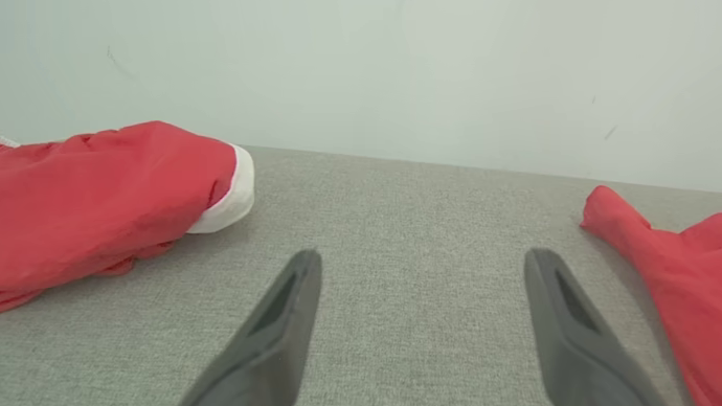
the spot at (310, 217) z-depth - 34.2 cm.
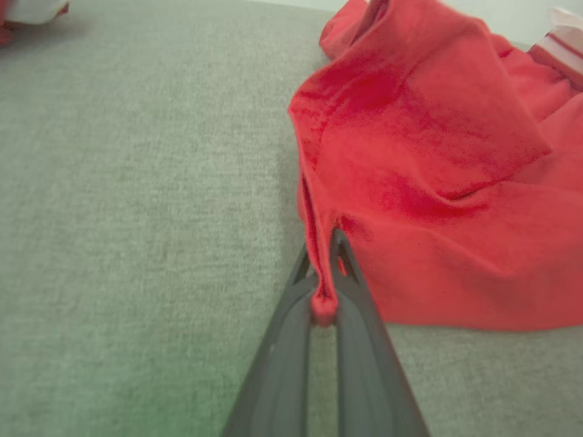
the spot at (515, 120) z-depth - 11.9 cm.
